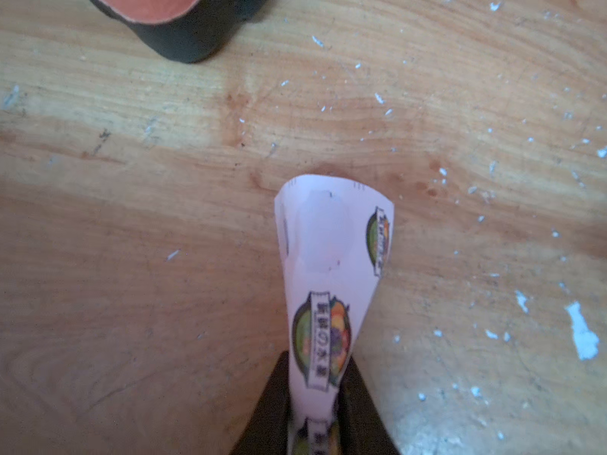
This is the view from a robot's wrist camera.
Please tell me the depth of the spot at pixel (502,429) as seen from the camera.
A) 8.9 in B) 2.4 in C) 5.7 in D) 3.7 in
D)
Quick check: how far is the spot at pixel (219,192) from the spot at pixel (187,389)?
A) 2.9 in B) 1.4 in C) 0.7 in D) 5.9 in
A)
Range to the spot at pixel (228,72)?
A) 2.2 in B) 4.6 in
B)
